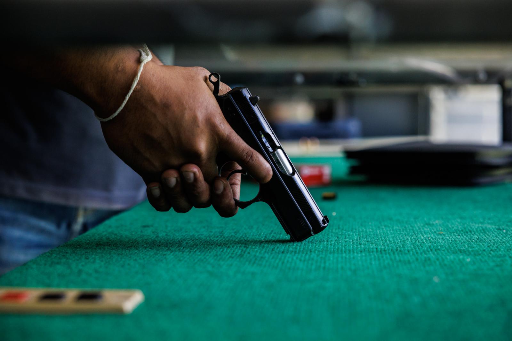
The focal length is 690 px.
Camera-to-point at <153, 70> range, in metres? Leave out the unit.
0.610
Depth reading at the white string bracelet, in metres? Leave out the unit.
0.601
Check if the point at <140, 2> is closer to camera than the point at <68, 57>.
yes
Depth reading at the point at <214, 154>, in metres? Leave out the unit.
0.643
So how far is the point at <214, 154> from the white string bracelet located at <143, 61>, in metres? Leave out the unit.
0.107
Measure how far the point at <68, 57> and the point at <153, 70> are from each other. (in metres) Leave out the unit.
0.073
